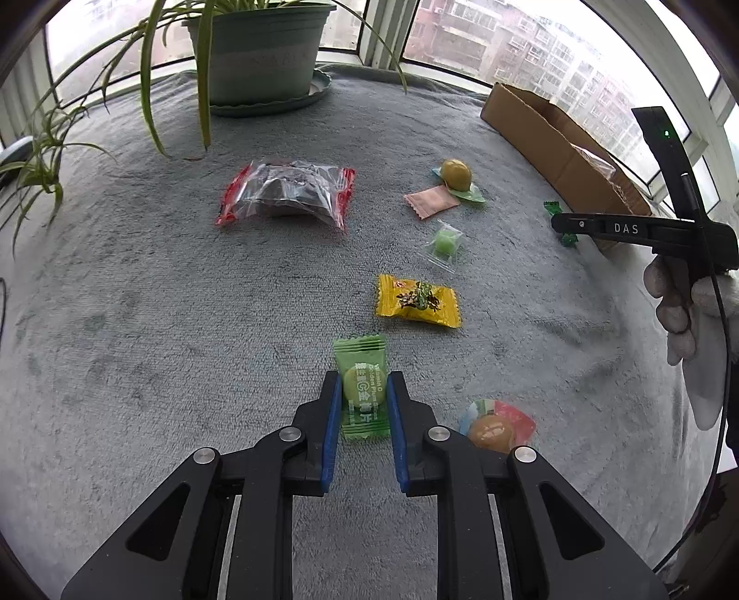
Operator: Distance to the point at (173, 142) exceeds distance to the point at (246, 217) by how much?
Robot: I'd say 2.6 cm.
Operator: Measure the point at (421, 205) to the point at (158, 325), straight line.
Robot: ~18.3 cm
Operator: Camera distance of the point at (429, 480)?
Robot: About 6.2 cm.
Operator: Looking at this photo, what's the depth of the point at (351, 476)?
Robot: Estimated at 11.2 cm.
Operator: Identify whichever of the point at (421, 205) and the point at (191, 337) lies farther from the camera.
Robot: The more distant is the point at (421, 205).
Operator: What's the depth of the point at (158, 325) in this frame?
Robot: Somewhere near 12.3 cm.
Operator: Report the point-to-point distance between the point at (191, 337) and the point at (173, 142).
Robot: Somewhere around 20.3 cm.
